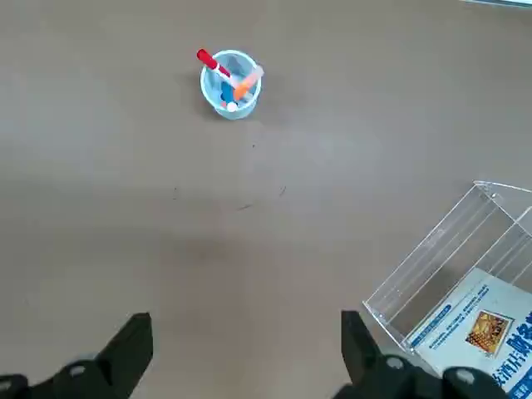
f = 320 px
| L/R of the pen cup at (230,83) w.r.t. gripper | left |
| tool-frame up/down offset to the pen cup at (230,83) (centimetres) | up: 19.7 |
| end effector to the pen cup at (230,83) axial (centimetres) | 37.2 |
